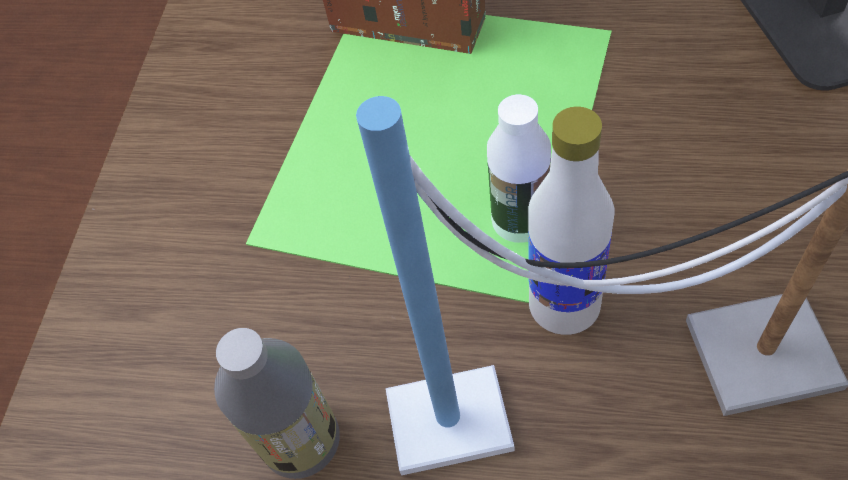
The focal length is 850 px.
[request] From the viewpoint of this shot, is pixel (549, 319) under 40cm away? Answer yes or no.
[reply] no
[request] How far away from the viewer does the bottle at (275, 403) sit?
[reply] approx. 55.8cm
[request] Pixel (742, 15) — depth?
[reply] approx. 87.1cm
[request] Does pixel (313, 365) fall at a range of less than 200cm from the camera? Answer yes or no.
[reply] yes
[request] Pixel (716, 357) is how far from the camera?
[reply] approx. 66.1cm
[request] Would you say pixel (231, 344) sits under 30cm away from the camera? Answer yes or no.
[reply] no
